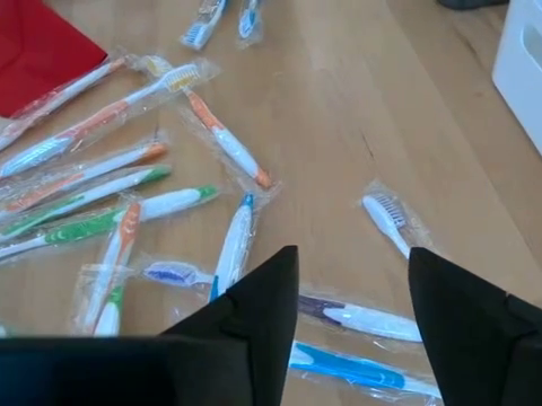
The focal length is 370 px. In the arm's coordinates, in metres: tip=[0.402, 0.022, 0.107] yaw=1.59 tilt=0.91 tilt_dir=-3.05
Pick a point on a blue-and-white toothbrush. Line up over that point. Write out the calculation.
Blue-and-white toothbrush: pixel (368, 373)
Spot straight below the gripper: (360, 342)
Error right in the image ~ 0.004 m
Error up in the image ~ -0.018 m
Image right, in the arm's axes = (cos(yaw), sin(yaw)) = (cos(1.59), sin(1.59)) = (-0.019, 1.000)
Image up, in the arm's axes = (-sin(yaw), cos(yaw)) = (-1.000, -0.019)
Move = error right * image right + error up * image up = 0.004 * (-0.019, 1.000) + (-0.018) * (-1.000, -0.019) = (0.018, 0.004) m
New position = tip + move = (0.402, 0.022) + (0.018, 0.004) = (0.420, 0.026) m
Length of the move = sqrt(0.018**2 + 0.004**2) = 0.018 m
Lined up to begin with (within 0.02 m)? 0.018 < 0.02, so yes
